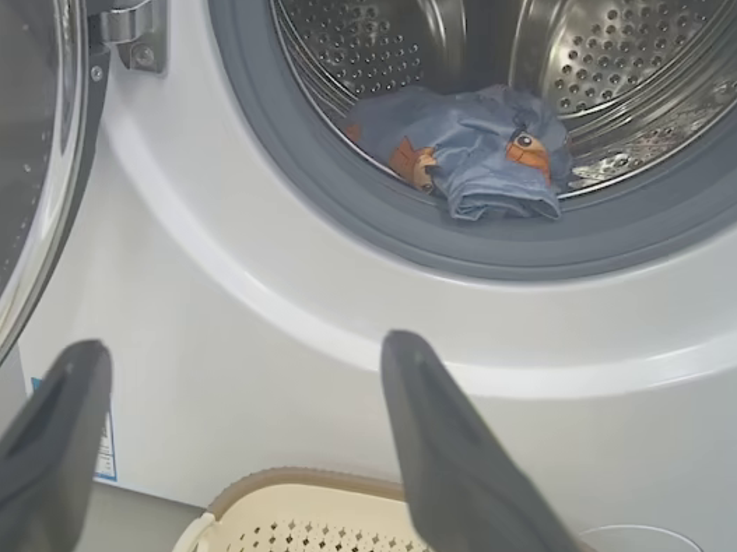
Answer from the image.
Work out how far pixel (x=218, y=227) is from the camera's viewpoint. 0.403 meters
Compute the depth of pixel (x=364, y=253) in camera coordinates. 0.412 meters
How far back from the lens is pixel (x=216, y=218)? 0.400 meters
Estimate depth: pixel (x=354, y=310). 0.434 meters
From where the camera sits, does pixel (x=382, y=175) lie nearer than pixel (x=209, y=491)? yes
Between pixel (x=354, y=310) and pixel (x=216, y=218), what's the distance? 0.104 meters
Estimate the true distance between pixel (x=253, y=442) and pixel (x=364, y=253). 0.173 meters
